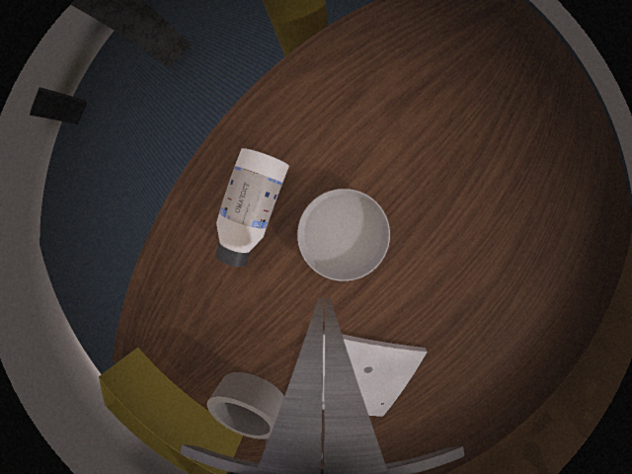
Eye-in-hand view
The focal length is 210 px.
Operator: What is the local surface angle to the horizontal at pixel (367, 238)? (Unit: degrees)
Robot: 0°
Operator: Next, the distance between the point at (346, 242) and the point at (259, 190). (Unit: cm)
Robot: 9 cm
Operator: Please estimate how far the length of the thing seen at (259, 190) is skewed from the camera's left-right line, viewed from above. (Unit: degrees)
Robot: 69°
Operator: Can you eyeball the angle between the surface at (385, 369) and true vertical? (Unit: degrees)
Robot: 90°
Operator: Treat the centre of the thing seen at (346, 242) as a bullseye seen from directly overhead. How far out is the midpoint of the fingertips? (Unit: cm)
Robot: 4 cm
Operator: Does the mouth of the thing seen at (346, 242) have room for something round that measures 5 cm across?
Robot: yes
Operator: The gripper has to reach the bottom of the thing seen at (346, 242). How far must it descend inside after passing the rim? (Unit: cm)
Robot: 1 cm
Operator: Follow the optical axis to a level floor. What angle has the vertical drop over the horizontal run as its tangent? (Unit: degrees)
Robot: 81°
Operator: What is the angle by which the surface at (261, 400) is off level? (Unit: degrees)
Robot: 90°
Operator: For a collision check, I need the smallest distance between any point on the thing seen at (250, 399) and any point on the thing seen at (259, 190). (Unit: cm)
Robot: 16 cm
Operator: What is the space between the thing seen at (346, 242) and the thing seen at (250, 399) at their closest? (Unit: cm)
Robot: 17 cm
